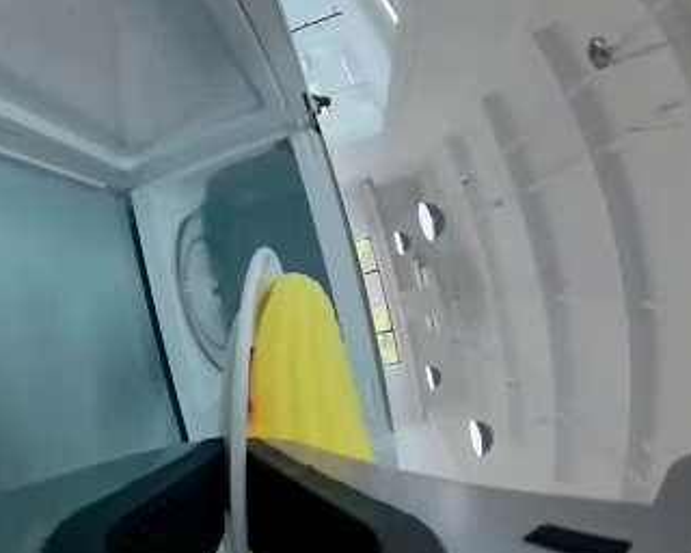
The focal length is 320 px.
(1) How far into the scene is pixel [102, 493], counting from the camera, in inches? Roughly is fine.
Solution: Approximately 2 inches.
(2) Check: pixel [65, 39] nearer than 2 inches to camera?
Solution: no
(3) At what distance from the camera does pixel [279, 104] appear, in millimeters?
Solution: 278 millimeters, roughly.
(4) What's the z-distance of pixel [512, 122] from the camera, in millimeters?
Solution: I'd say 4062 millimeters.
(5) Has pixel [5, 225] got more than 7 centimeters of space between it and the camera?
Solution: yes
